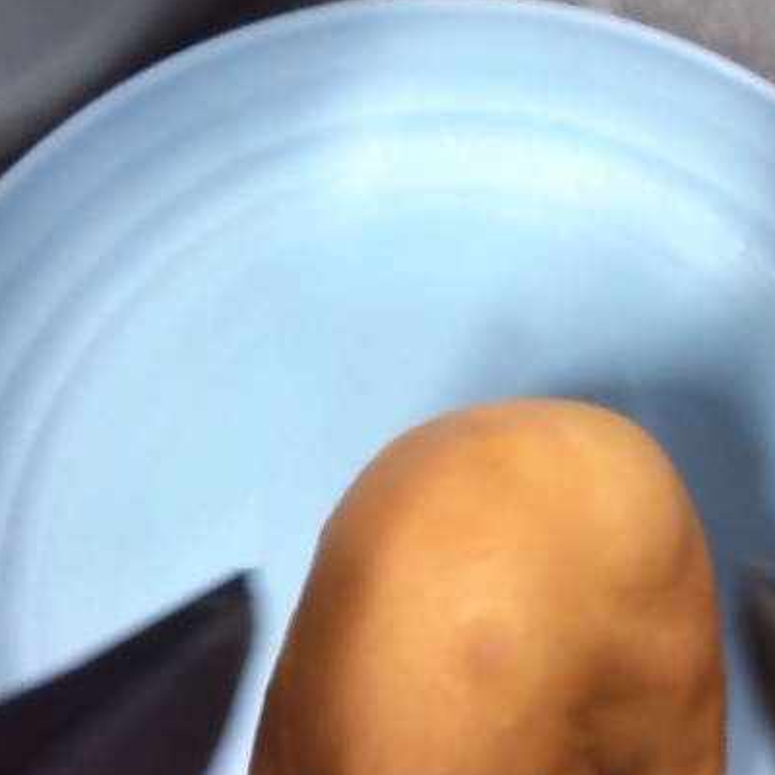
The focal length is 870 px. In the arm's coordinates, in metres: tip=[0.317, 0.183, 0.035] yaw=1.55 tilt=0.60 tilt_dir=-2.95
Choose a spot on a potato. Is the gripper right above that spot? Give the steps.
Potato: at (496, 640)
Spot straight below the gripper: (501, 592)
Gap right in the picture ≈ 0.005 m
Gap up in the picture ≈ -0.006 m
Picture right, in the arm's axes = (cos(yaw), sin(yaw)) = (cos(1.55), sin(1.55)) = (0.021, 1.000)
Picture up, in the arm's axes = (-sin(yaw), cos(yaw)) = (-1.000, 0.021)
Move = gap right · picture right + gap up · picture up = 0.005 · (0.021, 1.000) + (-0.006) · (-1.000, 0.021) = (0.006, 0.005) m
Target = tip + move = (0.317, 0.183) + (0.006, 0.005) = (0.323, 0.188) m
Distance to move = √(0.006² + 0.005²) = 0.008 m
Lined up (within 0.02 m)? 0.008 < 0.02, so yes
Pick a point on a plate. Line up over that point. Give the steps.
Plate: at (256, 252)
Spot straight below the gripper: (501, 592)
Gap right in the picture ≈ -0.049 m
Gap up in the picture ≈ 0.064 m
Picture right, in the arm's axes = (cos(yaw), sin(yaw)) = (cos(1.55), sin(1.55)) = (0.021, 1.000)
Picture up, in the arm's axes = (-sin(yaw), cos(yaw)) = (-1.000, 0.021)
Move = gap right · picture right + gap up · picture up = -0.049 · (0.021, 1.000) + 0.064 · (-1.000, 0.021) = (-0.065, -0.048) m
Target = tip + move = (0.317, 0.183) + (-0.065, -0.048) = (0.252, 0.135) m
Distance to move = √((-0.065)² + (-0.048)²) = 0.081 m
Lined up already (within 0.02 m)? 0.081 ≥ 0.02, so no
